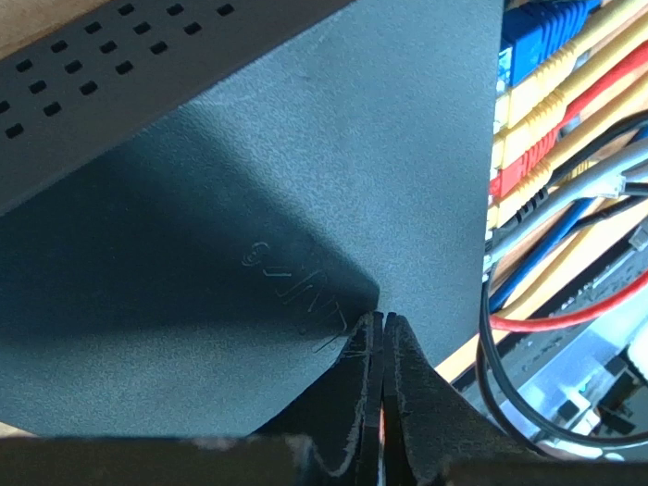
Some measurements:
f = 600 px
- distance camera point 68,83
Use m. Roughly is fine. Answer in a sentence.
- The camera sees point 68,83 at a depth of 0.08 metres.
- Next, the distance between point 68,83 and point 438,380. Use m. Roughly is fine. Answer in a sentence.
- distance from point 68,83 to point 438,380 is roughly 0.07 metres
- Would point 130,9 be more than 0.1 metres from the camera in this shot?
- no
